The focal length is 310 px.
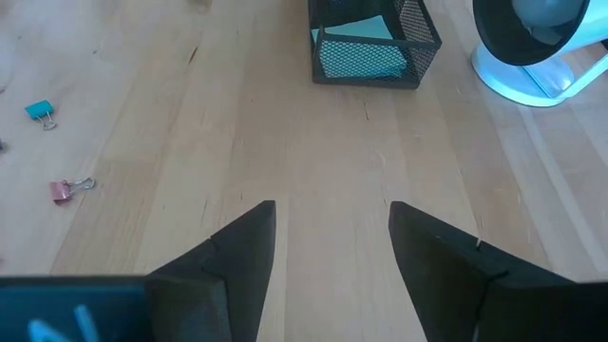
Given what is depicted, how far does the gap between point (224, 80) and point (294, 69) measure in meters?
0.068

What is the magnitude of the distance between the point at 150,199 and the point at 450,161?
23.6 cm

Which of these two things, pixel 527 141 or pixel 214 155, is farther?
pixel 527 141

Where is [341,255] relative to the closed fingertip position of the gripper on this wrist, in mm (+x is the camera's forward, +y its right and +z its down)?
(98, 16, 39)

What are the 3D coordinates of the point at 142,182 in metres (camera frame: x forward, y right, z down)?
(0.220, -0.115, 0.009)

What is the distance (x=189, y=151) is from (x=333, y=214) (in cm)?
12.0

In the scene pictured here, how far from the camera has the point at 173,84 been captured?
0.900ft

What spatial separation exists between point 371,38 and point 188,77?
0.543ft

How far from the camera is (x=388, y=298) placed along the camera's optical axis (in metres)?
0.195

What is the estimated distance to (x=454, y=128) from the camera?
27.8 cm

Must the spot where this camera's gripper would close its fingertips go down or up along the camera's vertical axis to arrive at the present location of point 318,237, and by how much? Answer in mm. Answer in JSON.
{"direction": "down", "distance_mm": 28}

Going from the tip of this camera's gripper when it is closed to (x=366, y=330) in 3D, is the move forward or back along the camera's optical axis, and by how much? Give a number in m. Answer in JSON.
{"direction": "forward", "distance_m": 0.075}

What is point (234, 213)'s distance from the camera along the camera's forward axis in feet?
0.706

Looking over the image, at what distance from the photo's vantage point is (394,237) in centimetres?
10.1

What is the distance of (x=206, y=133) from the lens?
0.249m

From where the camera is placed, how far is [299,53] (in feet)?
1.024

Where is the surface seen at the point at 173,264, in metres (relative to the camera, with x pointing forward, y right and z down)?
(0.062, -0.026, 0.019)

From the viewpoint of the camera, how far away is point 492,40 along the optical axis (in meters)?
0.276

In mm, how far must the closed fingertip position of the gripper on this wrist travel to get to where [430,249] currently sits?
38

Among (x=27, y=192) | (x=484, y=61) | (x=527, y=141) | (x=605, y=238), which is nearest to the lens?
(x=27, y=192)

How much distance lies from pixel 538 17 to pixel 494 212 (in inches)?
6.35

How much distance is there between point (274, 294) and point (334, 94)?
18.2 centimetres

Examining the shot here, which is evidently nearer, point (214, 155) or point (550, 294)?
point (550, 294)

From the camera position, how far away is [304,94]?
0.928 feet

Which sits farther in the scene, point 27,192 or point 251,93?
point 251,93

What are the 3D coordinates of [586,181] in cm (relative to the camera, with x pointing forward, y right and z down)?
(26.0, 24.2, 1.1)

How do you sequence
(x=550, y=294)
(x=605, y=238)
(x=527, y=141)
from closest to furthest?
(x=550, y=294), (x=605, y=238), (x=527, y=141)
